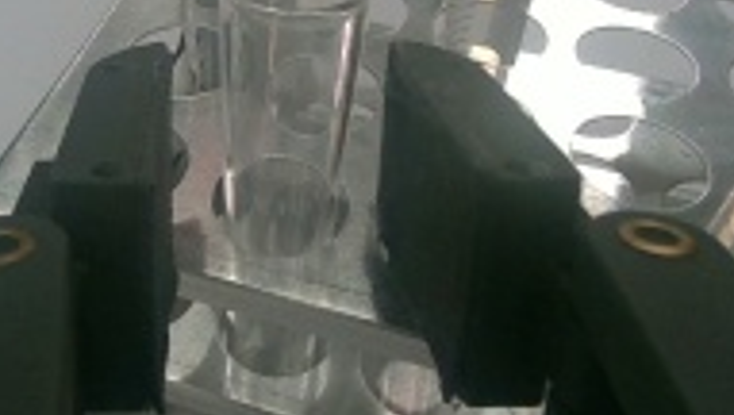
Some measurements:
Q1. distance camera pixel (543, 240)
Give it in millimetres. Return JSON.
A1. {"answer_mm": 80}

Q2. Pixel (705, 351): more than 100 millimeters from the lens or not? Return JSON.
A2. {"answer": false}

Q3. Find the real distance, not the image one, between pixel (670, 209) and pixel (616, 370). Give it in millimetres. Return JSON.
A3. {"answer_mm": 52}

Q4. What's the distance from my viewpoint to pixel (463, 132)? Give it in millimetres. Return JSON.
A4. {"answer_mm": 83}

